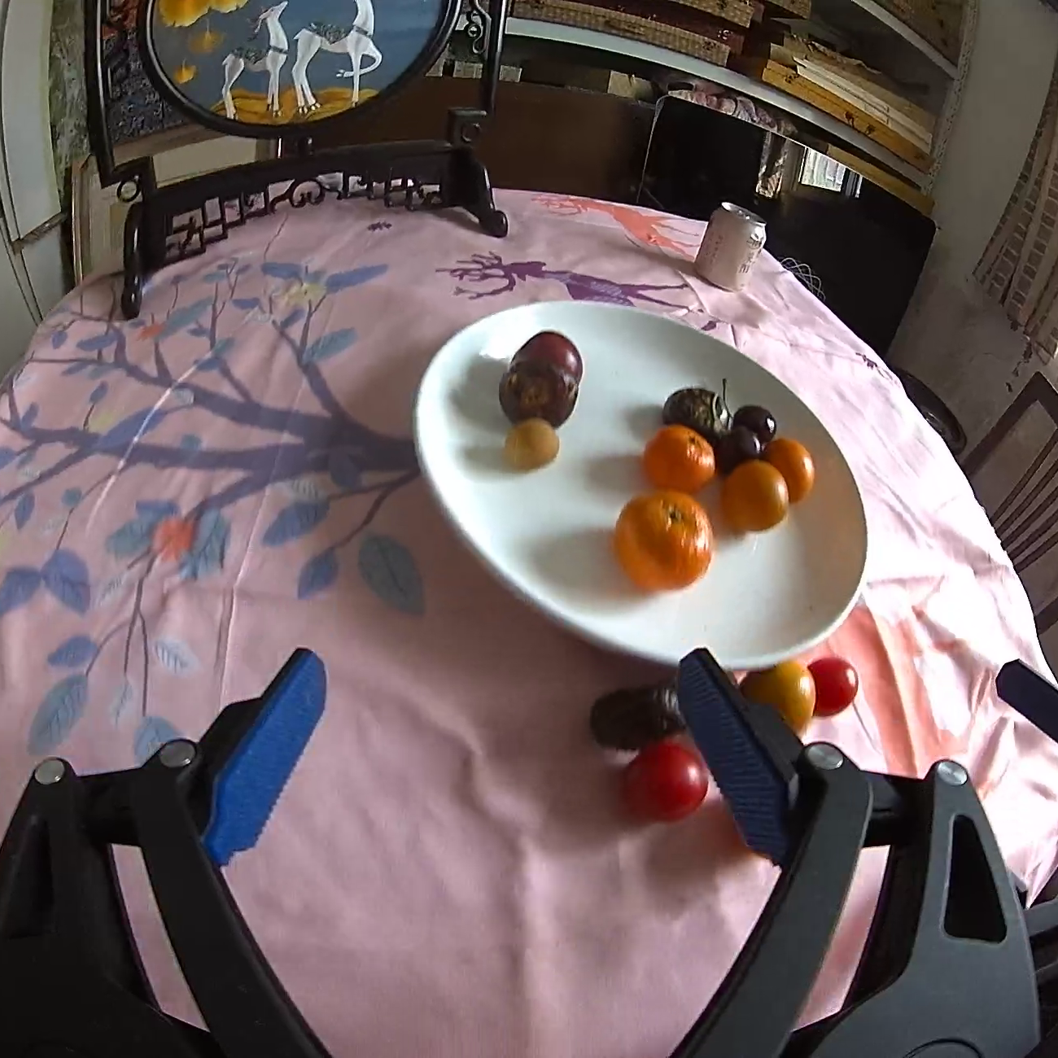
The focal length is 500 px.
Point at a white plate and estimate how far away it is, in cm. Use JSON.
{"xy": [772, 592], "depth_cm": 22.2}
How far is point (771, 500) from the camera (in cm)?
22.3
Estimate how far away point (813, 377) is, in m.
0.37
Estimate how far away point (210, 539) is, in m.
0.21
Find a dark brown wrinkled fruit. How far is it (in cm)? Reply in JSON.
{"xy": [532, 391], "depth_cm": 24.5}
